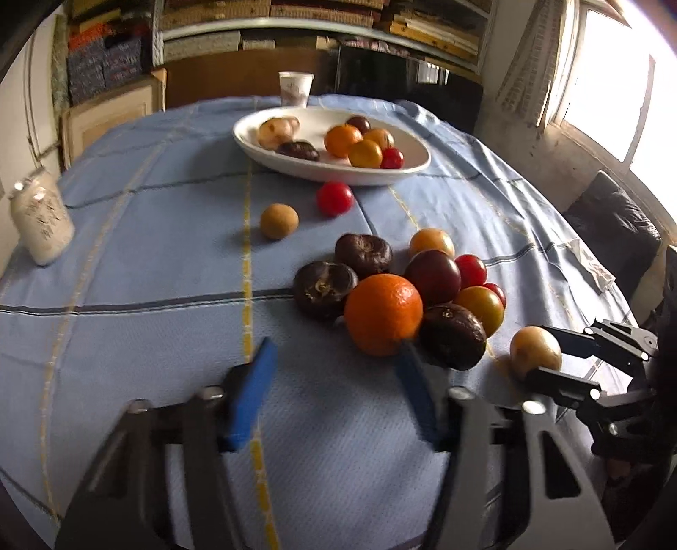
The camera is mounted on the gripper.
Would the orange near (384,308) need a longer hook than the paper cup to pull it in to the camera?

no

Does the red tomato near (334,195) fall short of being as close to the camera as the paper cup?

no

